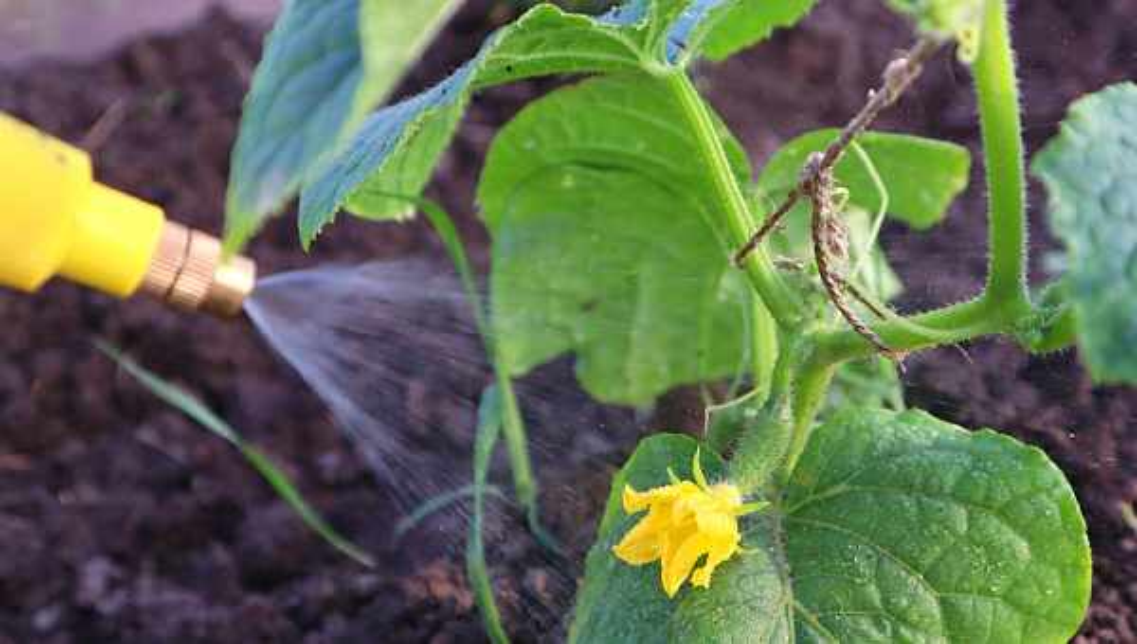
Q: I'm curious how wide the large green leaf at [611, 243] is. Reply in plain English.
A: The width across the large green leaf at [611, 243] works out to 8.0 cm.
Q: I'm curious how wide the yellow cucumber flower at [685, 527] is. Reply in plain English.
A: The width across the yellow cucumber flower at [685, 527] works out to 3.0 cm.
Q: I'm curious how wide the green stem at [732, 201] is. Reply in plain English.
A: The width across the green stem at [732, 201] works out to 0.7 cm.
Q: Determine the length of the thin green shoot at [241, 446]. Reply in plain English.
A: The maximum extent of the thin green shoot at [241, 446] is roughly 9.2 cm.
